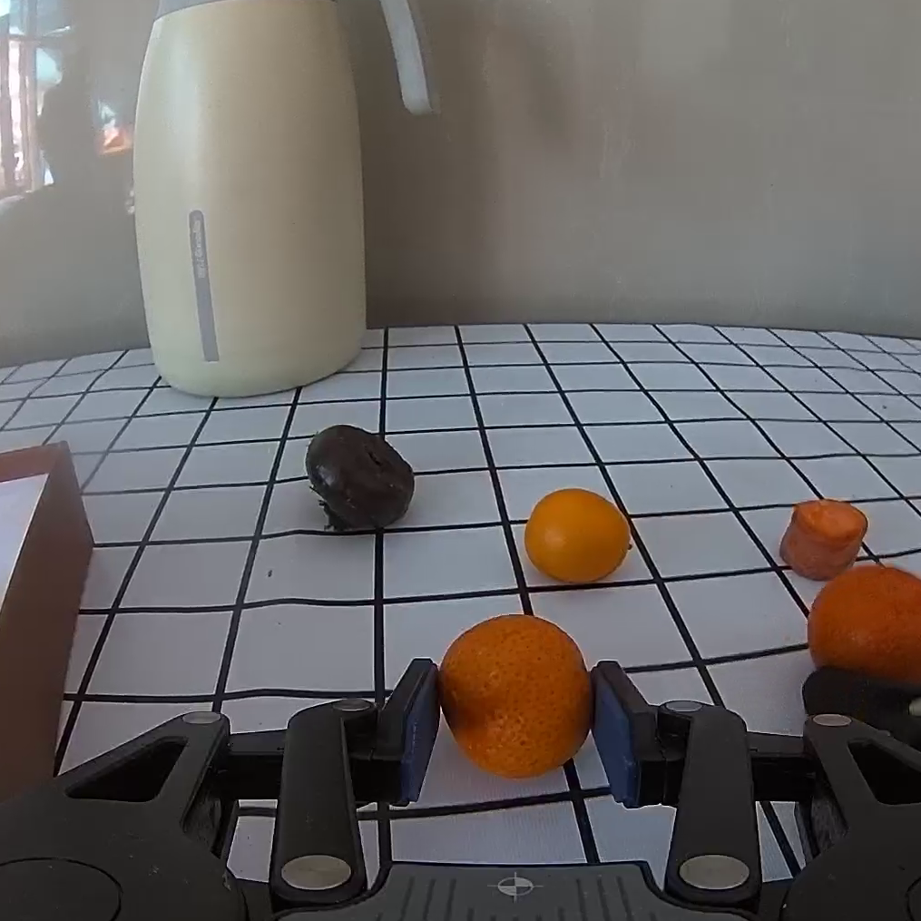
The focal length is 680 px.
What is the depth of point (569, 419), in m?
0.335
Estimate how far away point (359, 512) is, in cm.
23.6
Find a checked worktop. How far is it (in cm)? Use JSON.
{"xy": [698, 450], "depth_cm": 31.5}
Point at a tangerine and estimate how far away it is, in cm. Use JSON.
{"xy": [514, 693], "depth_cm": 13.5}
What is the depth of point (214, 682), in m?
0.182
